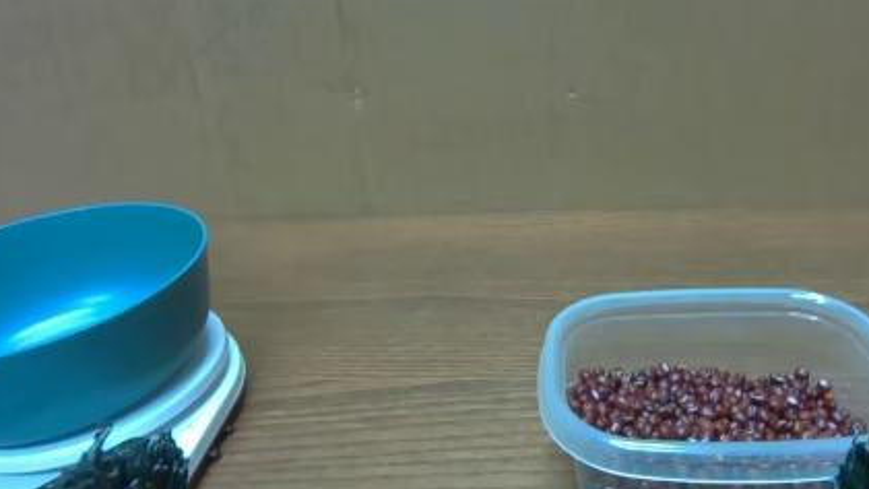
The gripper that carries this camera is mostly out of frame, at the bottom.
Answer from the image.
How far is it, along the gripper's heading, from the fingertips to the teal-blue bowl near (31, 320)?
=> About 267 millimetres
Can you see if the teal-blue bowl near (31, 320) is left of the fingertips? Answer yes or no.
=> Yes
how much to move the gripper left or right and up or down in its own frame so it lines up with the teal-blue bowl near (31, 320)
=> Left 292 millimetres / down 145 millimetres
